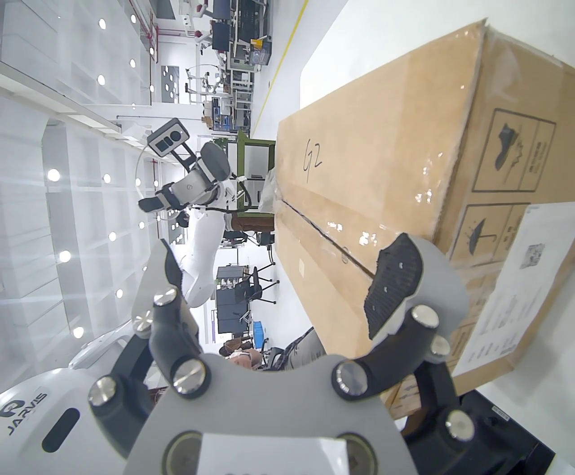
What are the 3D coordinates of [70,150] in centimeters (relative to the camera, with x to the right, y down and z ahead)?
(-420.3, -170.2, 424.5)

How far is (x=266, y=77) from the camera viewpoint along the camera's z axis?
4.185m

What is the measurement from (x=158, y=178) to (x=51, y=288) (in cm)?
401.7

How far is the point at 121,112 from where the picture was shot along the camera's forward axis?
17.066ft

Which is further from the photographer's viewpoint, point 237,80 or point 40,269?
point 237,80

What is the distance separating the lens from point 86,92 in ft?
14.173

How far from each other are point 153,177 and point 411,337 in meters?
7.999

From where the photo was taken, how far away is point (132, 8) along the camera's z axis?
4.980 meters

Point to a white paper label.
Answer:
(507, 293)

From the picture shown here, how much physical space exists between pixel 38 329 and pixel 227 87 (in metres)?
6.453

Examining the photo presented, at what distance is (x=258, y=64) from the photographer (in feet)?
14.565

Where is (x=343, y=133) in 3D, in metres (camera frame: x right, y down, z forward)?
(0.048, -0.070, 0.149)

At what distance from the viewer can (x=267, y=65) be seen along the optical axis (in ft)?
13.535

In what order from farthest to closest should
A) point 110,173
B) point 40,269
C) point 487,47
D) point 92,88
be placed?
point 110,173
point 92,88
point 40,269
point 487,47

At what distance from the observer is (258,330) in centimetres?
449.3

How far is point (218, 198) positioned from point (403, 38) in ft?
1.336

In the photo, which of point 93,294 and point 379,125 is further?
point 93,294

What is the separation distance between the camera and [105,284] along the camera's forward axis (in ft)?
16.275
